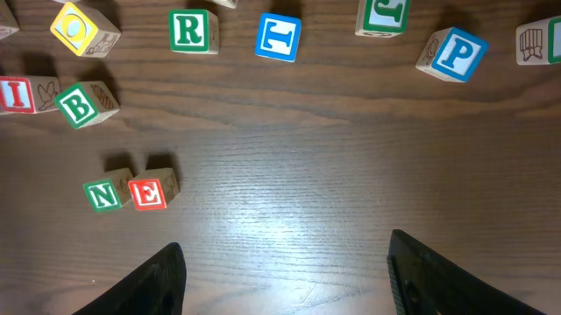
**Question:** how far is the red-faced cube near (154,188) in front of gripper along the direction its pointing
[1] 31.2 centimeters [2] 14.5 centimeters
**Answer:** [2] 14.5 centimeters

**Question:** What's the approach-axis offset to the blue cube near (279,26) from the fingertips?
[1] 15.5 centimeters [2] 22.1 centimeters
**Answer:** [1] 15.5 centimeters

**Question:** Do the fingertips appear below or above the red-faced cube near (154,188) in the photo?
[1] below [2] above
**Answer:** [1] below

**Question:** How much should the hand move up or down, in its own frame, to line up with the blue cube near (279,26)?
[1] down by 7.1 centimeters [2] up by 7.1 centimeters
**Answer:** [2] up by 7.1 centimeters

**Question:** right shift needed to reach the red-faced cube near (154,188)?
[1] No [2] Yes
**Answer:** [1] No

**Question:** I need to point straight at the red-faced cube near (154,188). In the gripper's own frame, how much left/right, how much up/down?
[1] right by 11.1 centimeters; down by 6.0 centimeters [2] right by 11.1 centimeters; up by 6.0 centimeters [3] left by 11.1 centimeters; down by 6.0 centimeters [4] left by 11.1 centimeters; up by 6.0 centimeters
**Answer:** [3] left by 11.1 centimeters; down by 6.0 centimeters

